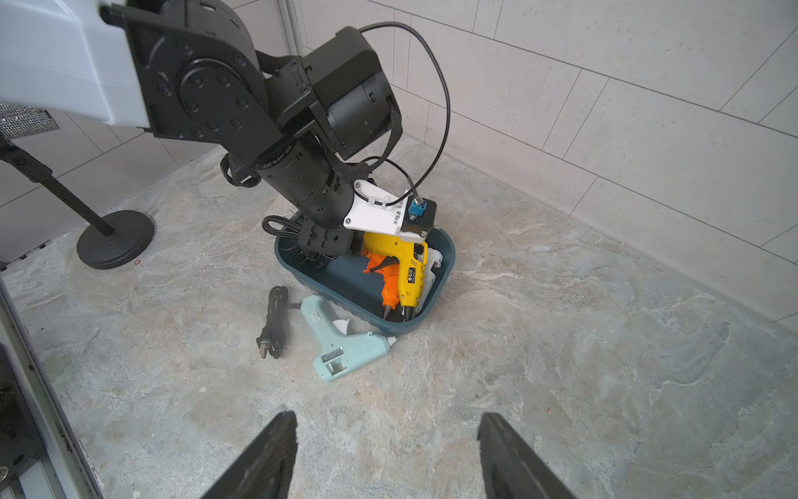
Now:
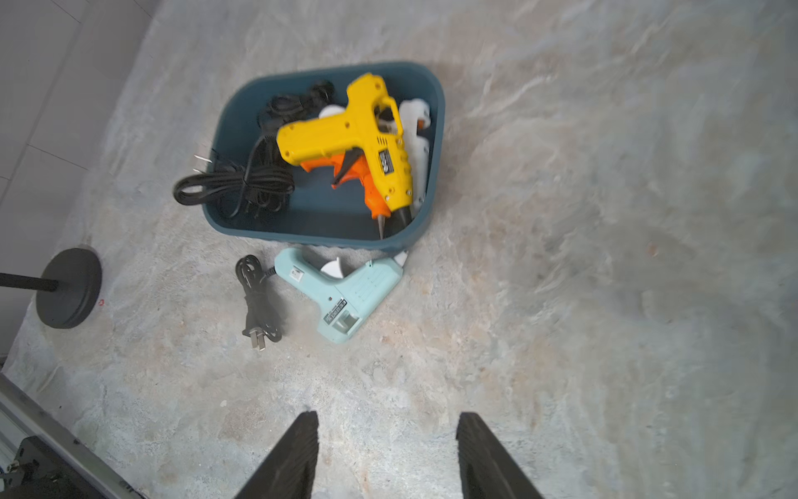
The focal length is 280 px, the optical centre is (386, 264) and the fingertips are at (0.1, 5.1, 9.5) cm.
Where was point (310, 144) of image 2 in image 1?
[369, 241]
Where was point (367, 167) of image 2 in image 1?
[396, 272]
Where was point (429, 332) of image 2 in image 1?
[391, 402]
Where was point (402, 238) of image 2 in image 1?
[399, 327]
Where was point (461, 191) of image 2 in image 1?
[444, 316]
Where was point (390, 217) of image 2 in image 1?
[394, 310]
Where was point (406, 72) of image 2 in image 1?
[438, 234]
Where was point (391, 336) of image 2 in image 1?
[362, 393]
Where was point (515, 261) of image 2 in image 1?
[464, 378]
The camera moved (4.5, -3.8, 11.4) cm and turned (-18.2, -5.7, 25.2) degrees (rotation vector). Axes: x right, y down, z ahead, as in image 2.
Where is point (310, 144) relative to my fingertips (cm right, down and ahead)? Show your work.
Match in image 1: (369, 241)
Lens distortion: small
With the camera's turn undone = (369, 241) rotated by (18.2, 5.7, -25.2) degrees = (367, 153)
Disparity in x = 367 - 310 = 57 px
Pixels from centre = 367 - 386 = -19 px
Depth = (focal length * move right - pixels from centre * move ahead) / disparity = (280 * 4.5 - (-19) * 11.4) / 57 = (1260 - (-216.6)) / 57 = 1476.6 / 57 = 25.9 cm
Right of the camera ~ -7.1 cm
Down from the camera ~ -10.4 cm
From the fingertips = (right, down, depth) - fingertips = (-7.1, -10.4, 25.9) - (0.1, 5.1, 9.5) = (-7.2, -15.5, 16.4) cm
If I closed now, would that point be between the fingertips? no
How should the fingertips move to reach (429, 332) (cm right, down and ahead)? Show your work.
Match in image 1: (391, 402)
Lens distortion: small, but non-square pixels can throw off triangulation
Depth by eye ~ 27.3 cm
Right of the camera ~ 4.2 cm
Down from the camera ~ 6.2 cm
From the fingertips = (right, down, depth) - fingertips = (4.2, 6.2, 27.3) - (0.1, 5.1, 9.5) = (4.1, 1.1, 17.8) cm
If I closed now, would that point be between the fingertips? no
